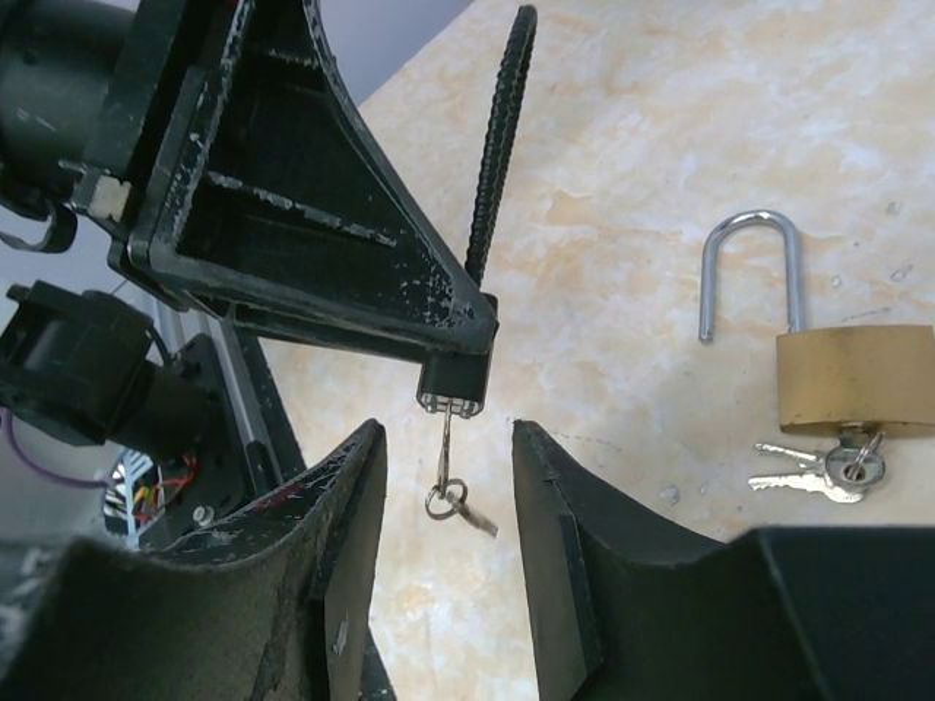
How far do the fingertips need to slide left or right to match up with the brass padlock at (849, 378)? Should be 0.160 m to the right.
